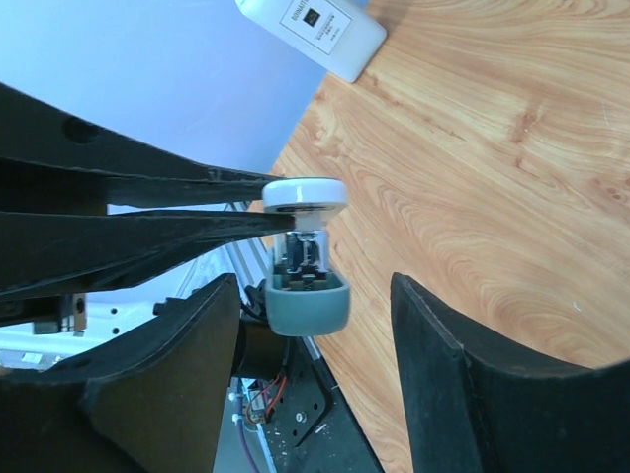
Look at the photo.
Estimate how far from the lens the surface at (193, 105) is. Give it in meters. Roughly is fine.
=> I'd say 0.60 m.
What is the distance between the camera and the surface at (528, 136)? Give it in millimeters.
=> Around 327 mm.
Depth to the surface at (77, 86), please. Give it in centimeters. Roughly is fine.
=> The camera is 54 cm from the surface at (77, 86).
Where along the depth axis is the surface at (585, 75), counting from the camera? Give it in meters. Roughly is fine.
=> It's about 0.30 m away.
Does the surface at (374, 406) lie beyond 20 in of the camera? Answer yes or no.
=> no
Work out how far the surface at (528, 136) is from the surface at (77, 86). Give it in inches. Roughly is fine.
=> About 21 in, straight-line.
